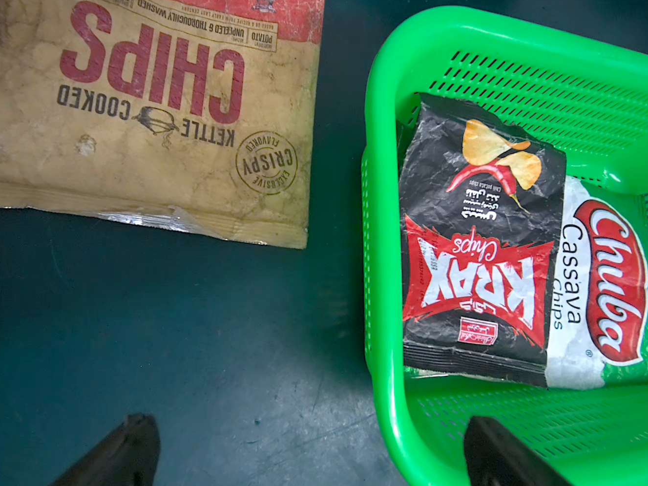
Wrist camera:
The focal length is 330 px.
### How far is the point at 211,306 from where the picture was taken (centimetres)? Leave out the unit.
22.3

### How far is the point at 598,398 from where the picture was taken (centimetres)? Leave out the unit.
26.6

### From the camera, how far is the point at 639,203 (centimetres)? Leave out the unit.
34.2

